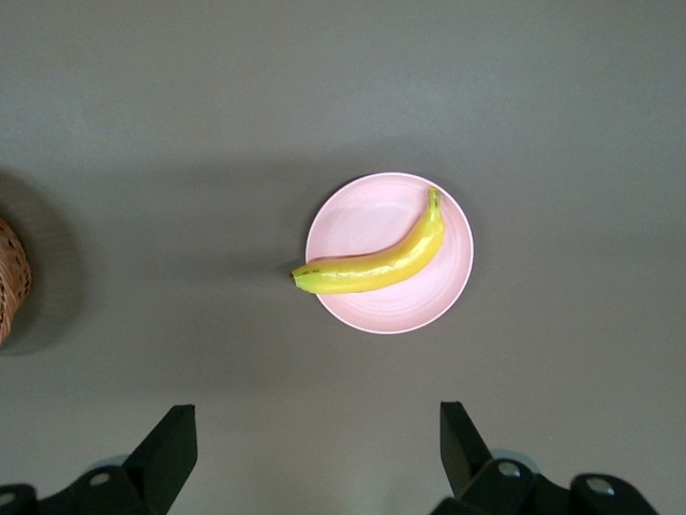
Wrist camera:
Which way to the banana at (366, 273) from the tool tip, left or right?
right
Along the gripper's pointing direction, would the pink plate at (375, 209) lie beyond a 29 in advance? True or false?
false
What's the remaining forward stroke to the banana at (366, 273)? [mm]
316 mm
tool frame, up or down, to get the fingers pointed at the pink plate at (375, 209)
up
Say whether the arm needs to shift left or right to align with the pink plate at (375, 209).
right
